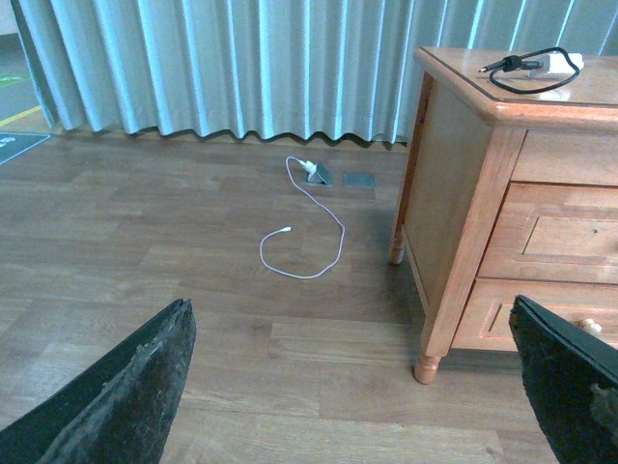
From the lens, point (x=122, y=345) is about 3.0 inches away.
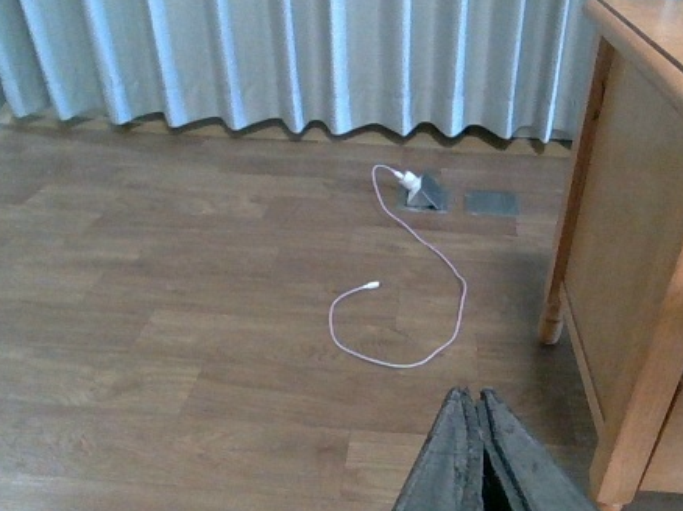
From the lens, point (x=61, y=206) is about 56.7 inches away.
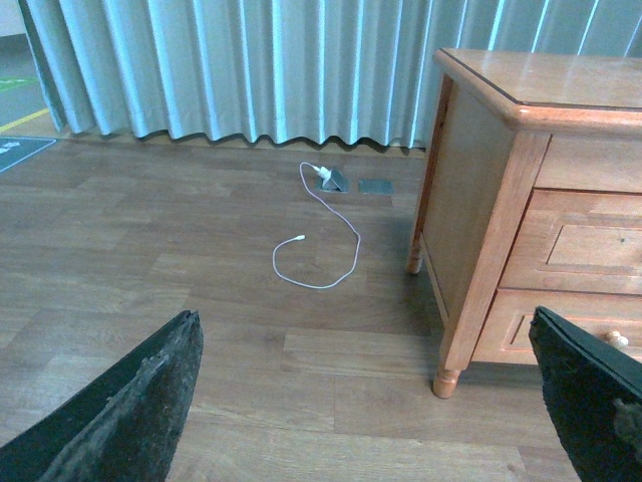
From the lens, point (x=572, y=258) is about 19.9 inches away.
